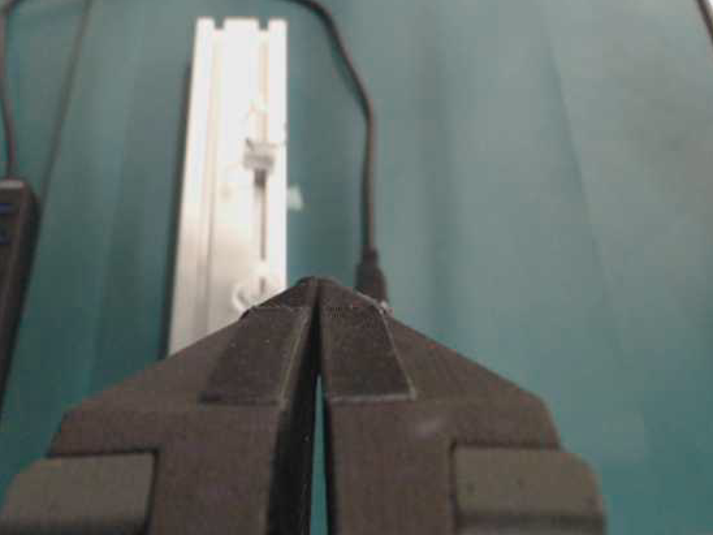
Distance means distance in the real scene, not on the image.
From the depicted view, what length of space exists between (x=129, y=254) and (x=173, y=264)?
2.7cm

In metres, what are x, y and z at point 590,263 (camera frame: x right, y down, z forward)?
(0.142, -0.002, 0.506)

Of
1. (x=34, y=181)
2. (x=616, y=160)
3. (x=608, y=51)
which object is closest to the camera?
(x=34, y=181)

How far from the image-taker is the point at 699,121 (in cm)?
58.5

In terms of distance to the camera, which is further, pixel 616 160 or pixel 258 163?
pixel 616 160

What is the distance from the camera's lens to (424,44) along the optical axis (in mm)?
604

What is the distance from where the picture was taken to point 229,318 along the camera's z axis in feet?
1.45

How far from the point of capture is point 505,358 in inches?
18.24

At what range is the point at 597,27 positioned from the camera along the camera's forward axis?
2.075ft

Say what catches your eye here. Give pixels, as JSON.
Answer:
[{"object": "closed wedge", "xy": [316, 287]}]

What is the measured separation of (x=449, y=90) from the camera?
58.0 cm

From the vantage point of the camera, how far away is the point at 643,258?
0.51 m

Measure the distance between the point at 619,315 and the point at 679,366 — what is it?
0.04 meters

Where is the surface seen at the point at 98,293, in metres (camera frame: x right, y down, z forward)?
(-0.144, 0.015, 0.459)

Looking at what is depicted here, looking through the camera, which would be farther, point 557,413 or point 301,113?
point 301,113

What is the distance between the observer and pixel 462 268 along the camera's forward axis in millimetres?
495

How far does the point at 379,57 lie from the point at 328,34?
4.2 centimetres

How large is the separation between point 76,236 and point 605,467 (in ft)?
1.05
